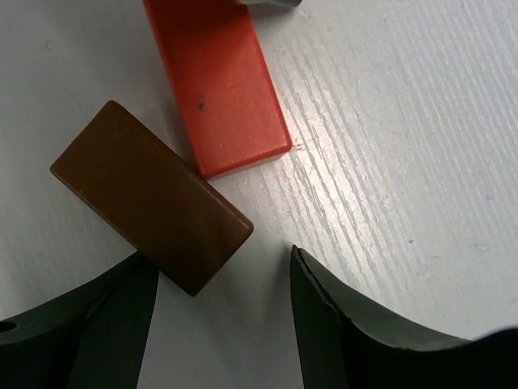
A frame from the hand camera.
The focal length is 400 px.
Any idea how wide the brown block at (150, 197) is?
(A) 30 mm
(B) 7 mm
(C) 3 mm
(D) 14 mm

A

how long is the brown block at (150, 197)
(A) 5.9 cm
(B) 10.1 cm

A

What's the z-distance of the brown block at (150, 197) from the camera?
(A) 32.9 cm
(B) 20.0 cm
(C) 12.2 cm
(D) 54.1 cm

C

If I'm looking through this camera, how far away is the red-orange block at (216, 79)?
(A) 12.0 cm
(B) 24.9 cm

A

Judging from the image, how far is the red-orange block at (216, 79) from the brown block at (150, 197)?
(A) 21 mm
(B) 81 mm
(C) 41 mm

C

